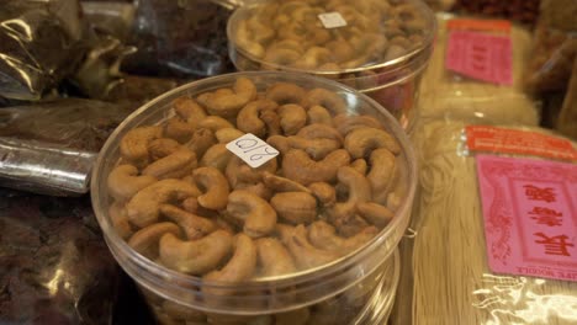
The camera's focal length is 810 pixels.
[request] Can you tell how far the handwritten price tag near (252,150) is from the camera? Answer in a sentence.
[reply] It's about 34.2 cm away.
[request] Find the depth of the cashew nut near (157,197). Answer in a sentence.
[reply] That's 32.2 cm.
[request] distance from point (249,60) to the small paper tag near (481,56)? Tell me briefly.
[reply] About 21.7 cm.
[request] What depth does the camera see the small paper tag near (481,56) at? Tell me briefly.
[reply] 57.1 cm.
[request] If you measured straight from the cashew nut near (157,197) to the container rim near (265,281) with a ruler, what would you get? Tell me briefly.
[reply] Around 5.7 cm.
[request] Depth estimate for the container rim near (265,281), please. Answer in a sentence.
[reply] It's 30.0 cm away.
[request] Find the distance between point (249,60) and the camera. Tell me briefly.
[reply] Roughly 42.3 cm from the viewpoint.
